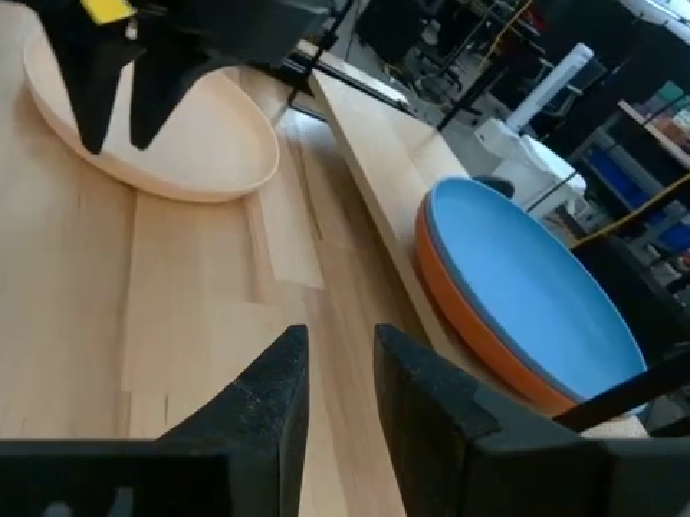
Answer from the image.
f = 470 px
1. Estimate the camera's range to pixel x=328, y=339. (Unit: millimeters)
Depth: 305 millimeters.
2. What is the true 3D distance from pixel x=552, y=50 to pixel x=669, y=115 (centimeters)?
The distance is about 107.2 centimeters.
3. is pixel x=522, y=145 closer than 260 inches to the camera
yes
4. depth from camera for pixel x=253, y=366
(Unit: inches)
3.1 inches.
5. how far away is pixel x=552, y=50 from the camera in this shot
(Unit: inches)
165.3 inches or so.
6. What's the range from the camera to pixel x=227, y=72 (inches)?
Maybe 18.6 inches.
